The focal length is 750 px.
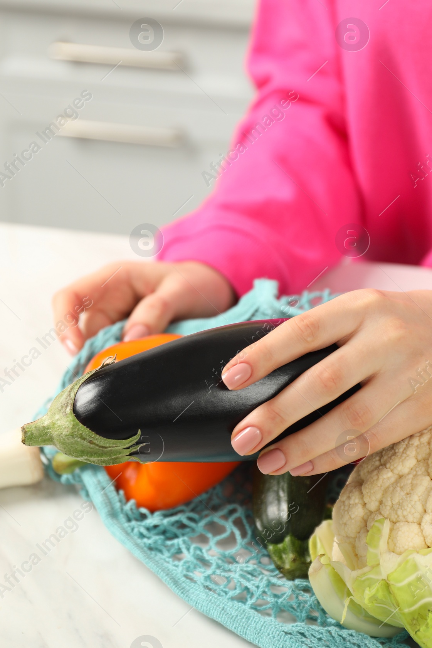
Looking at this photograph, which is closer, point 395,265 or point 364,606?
point 364,606

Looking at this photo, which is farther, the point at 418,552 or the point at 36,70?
the point at 36,70

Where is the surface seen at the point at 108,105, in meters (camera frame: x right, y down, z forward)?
(-0.24, -0.50, 1.75)

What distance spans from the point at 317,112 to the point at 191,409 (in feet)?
1.89

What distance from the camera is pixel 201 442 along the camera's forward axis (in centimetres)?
54

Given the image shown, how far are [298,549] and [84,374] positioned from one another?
0.69 ft

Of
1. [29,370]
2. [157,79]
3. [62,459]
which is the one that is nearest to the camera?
[62,459]

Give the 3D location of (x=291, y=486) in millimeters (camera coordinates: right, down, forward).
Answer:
(60, 128, 586)

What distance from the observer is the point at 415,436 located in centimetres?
57

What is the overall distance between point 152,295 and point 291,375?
0.98 ft

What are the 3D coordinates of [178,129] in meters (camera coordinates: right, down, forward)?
(-0.09, -0.44, 1.74)

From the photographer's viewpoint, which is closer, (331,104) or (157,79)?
(331,104)

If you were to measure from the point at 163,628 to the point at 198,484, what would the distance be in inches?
4.8

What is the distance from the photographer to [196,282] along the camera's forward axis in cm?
83

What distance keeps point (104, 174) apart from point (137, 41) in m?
0.33

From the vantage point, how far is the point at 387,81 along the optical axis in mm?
878

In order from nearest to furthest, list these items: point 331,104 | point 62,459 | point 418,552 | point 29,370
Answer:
point 418,552, point 62,459, point 29,370, point 331,104

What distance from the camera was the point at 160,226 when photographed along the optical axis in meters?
1.87

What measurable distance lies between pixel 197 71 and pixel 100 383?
4.19 ft

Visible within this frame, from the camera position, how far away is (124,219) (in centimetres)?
190

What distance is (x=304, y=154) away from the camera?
954mm

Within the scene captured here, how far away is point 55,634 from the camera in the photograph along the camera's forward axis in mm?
531

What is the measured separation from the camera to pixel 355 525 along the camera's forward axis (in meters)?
0.54
